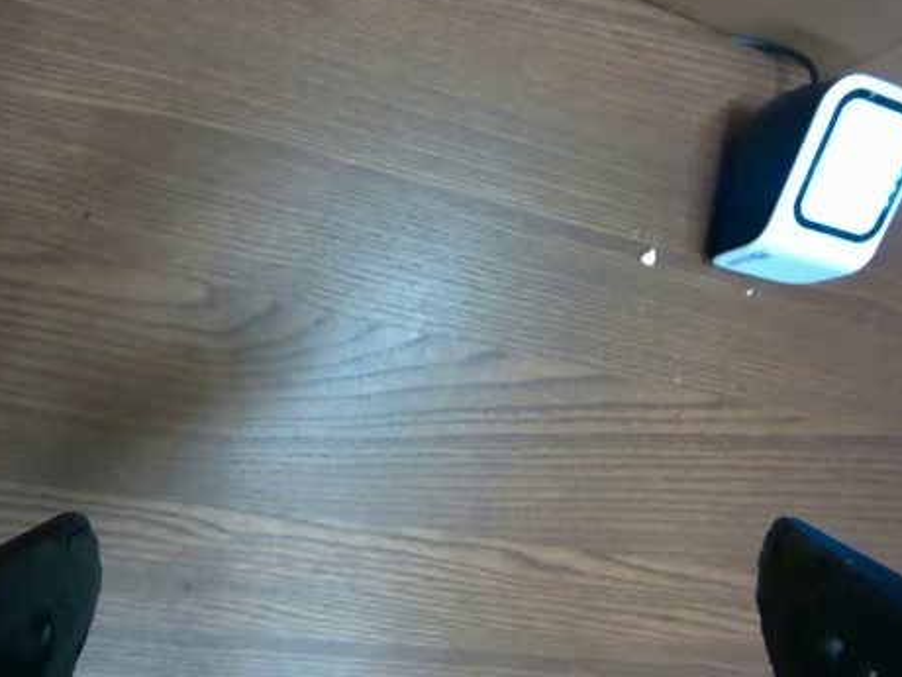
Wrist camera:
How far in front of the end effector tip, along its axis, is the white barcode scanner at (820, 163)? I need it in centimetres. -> 31.8
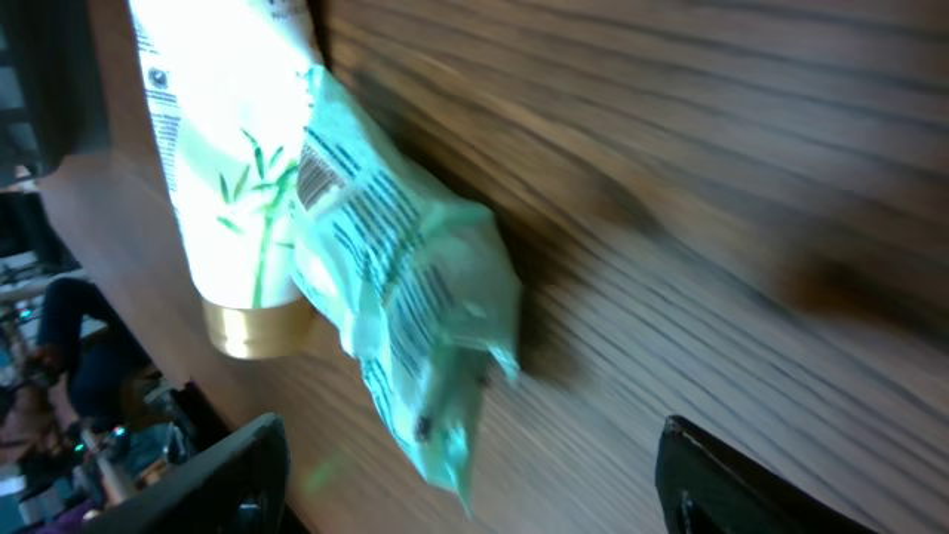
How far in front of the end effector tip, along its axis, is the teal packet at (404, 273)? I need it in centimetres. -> 3.5
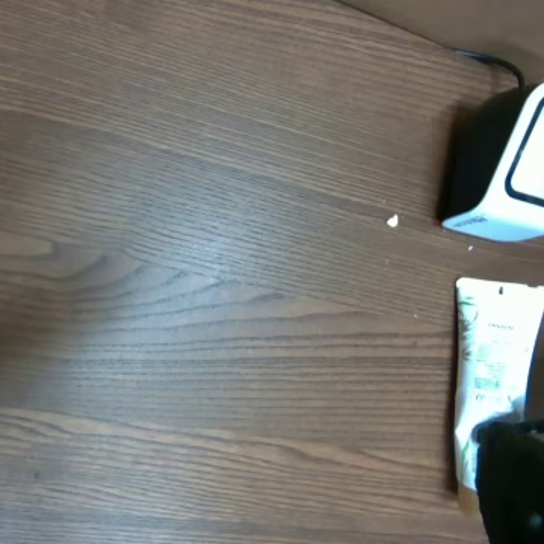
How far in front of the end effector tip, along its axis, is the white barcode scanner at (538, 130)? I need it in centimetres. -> 32.0
